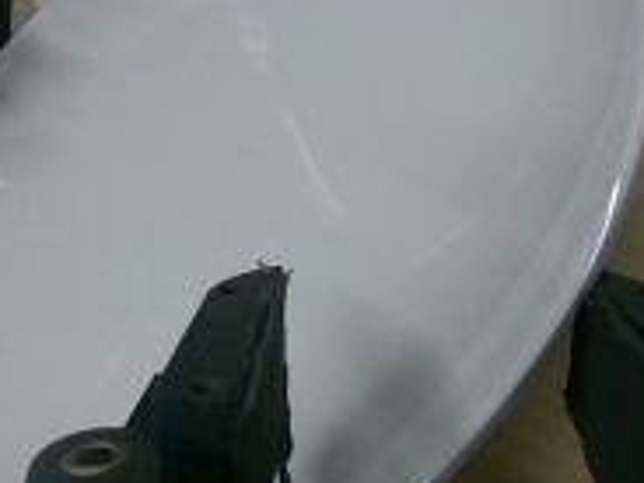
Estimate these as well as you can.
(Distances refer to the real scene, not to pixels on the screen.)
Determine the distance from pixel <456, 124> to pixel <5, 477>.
11.5 centimetres
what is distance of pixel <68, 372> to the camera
16.9 centimetres
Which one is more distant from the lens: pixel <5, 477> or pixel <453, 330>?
Pixel <5, 477>
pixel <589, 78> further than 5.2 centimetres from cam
Yes
